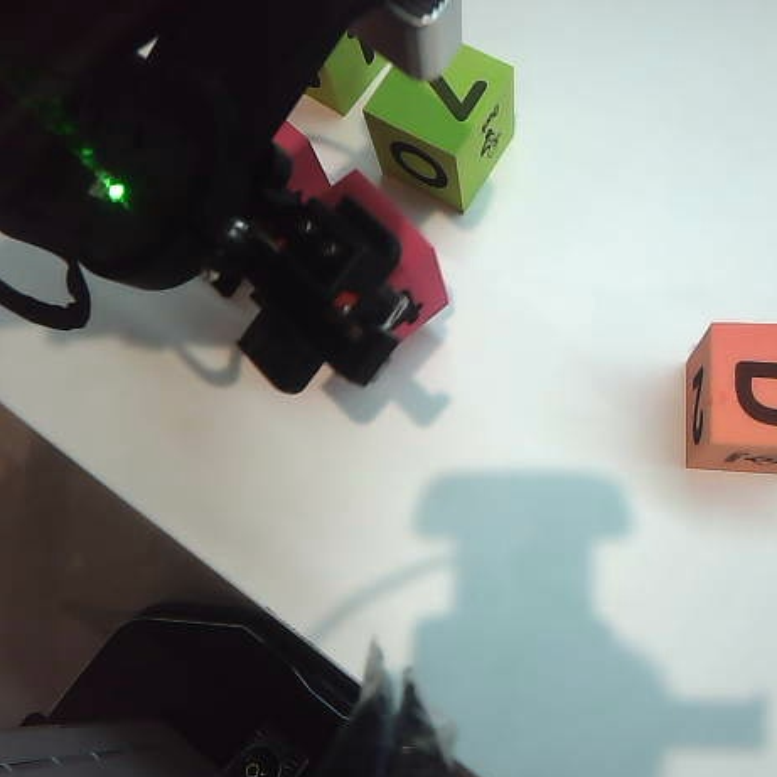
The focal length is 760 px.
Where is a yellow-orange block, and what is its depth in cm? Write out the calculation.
Location: (766, 383)
Edges: (769, 324), (769, 472)
Size in the image = 472 - 324 = 148 px
Actual size ~ 6.3 cm
Depth = focal length * actual size / size in the image = 760 * 6.3 / 148 = 32.4 cm
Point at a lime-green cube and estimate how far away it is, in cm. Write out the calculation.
Location: (444, 130)
Edges: (409, 181), (474, 49)
Size in the image = sqrt((474 - 409)**2 + (181 - 49)**2) = 147 px
Actual size ~ 6.6 cm
Depth = focal length * actual size / size in the image = 760 * 6.6 / 147 = 34.1 cm
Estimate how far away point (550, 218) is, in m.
0.376
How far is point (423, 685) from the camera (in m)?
0.325
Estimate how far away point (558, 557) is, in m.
0.334
